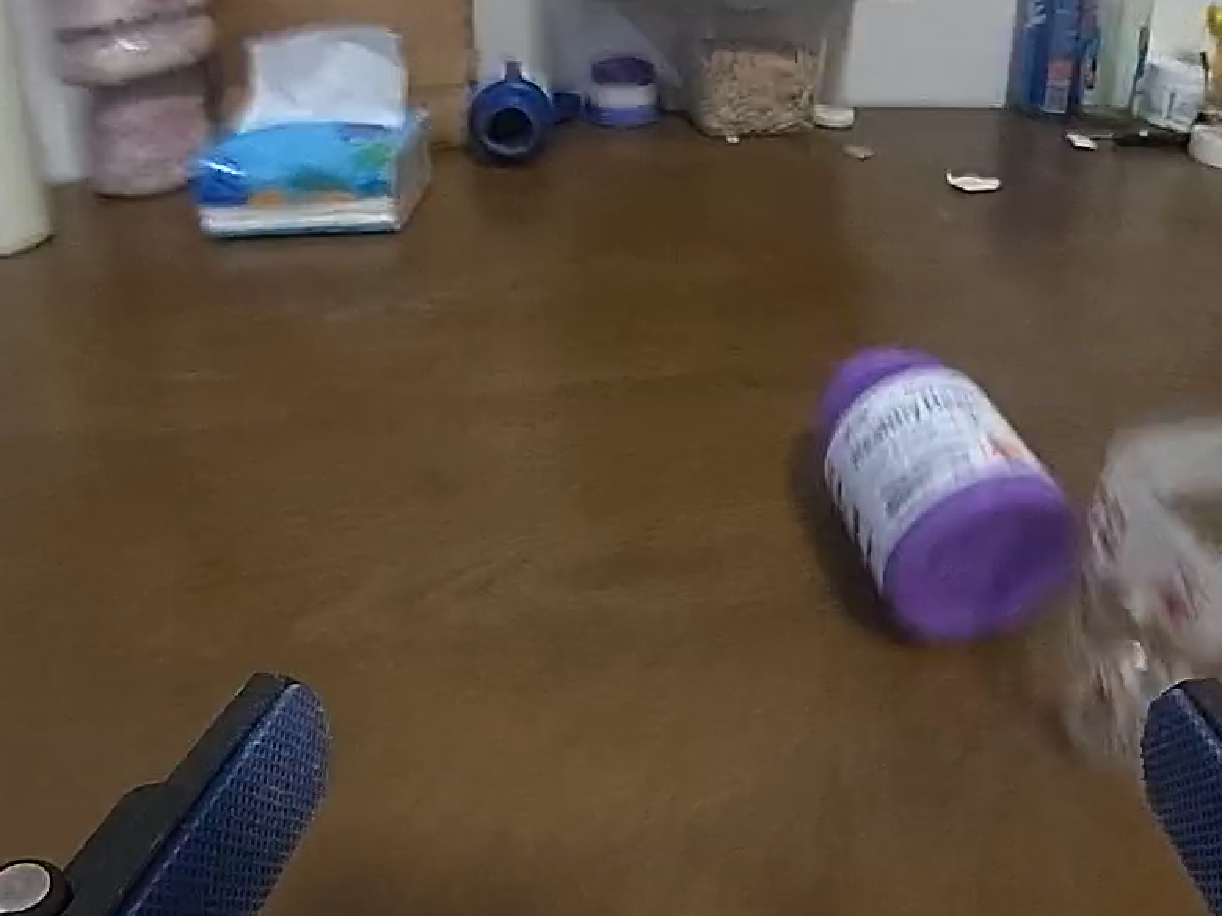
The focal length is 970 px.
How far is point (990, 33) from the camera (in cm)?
86.6
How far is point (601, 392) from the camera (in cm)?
41.7
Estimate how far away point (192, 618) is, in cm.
28.5
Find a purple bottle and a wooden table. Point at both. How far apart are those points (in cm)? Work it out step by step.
Purple bottle: at (934, 510), depth ≈ 26.6 cm
Wooden table: at (458, 502), depth ≈ 34.8 cm
Difference across the image ≈ 15.8 cm
Depth difference = 34.8 - 26.6 = 8.2 cm
Total distance = sqrt(difference across the image^2 + depth difference^2) = sqrt(15.8^2 + 8.2^2) = 17.8 cm
